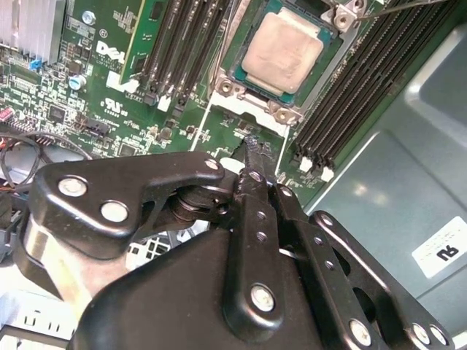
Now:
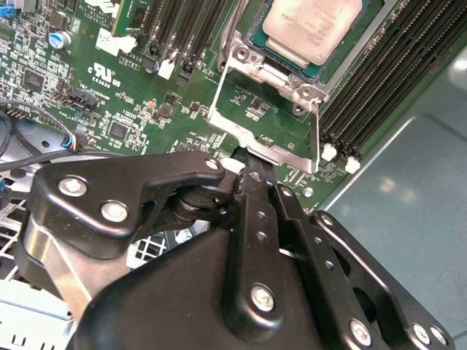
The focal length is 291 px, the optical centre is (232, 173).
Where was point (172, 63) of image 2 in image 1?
[169, 98]
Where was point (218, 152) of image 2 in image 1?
hidden
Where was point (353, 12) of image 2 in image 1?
[316, 50]
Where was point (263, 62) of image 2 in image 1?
[245, 92]
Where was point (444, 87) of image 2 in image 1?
[401, 107]
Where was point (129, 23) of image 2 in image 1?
[132, 71]
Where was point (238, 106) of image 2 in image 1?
[227, 127]
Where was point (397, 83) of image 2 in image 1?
[361, 104]
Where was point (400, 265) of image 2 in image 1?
hidden
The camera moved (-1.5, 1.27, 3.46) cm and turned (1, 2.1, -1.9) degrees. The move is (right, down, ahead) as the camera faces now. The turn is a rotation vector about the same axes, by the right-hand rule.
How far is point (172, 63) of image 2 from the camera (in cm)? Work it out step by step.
Match in image 1: (169, 98)
Lens distortion: small
With the camera's turn undone = (169, 98) rotated by (-1, -2.1, 1.9) degrees = (161, 101)
Disparity in y = 101 − 63 = 38 px
Pixels from centre = 101 − 173 = -72 px
Depth = (focal length × move down − pixels from centre × move ahead) / disparity = (291 × 1.27 − (-72) × 3.46) / 38 = (369.57 − (-249.12)) / 38 = 618.69 / 38 = 16.3 cm
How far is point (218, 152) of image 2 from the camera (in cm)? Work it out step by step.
Match in image 1: hidden, so can't triangulate
Depth ≈ 21.0 cm
